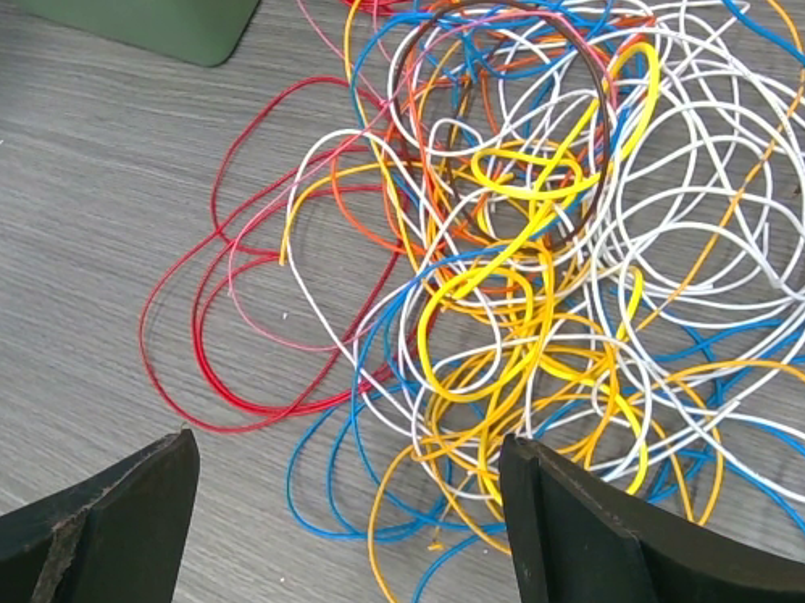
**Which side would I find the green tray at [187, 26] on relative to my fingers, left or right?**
left

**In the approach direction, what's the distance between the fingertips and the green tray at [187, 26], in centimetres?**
around 26.0 centimetres

